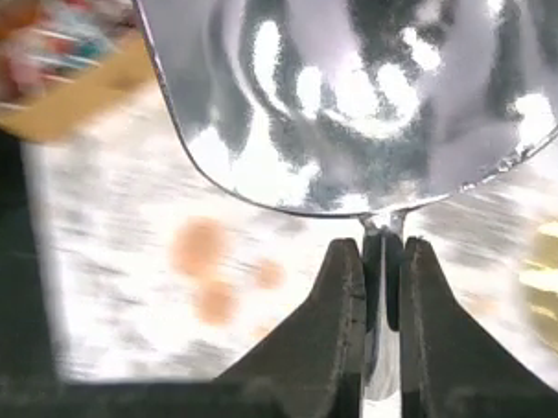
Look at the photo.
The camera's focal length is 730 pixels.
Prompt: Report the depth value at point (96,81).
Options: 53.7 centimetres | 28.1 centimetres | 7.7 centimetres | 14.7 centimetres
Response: 53.7 centimetres

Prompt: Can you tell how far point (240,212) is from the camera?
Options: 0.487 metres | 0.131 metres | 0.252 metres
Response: 0.487 metres

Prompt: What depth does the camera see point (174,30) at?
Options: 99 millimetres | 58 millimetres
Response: 99 millimetres

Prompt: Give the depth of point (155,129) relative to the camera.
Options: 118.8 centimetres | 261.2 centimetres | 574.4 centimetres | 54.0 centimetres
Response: 54.0 centimetres

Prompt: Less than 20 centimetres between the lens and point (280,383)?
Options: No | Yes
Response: Yes

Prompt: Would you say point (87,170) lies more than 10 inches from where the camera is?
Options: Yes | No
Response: Yes

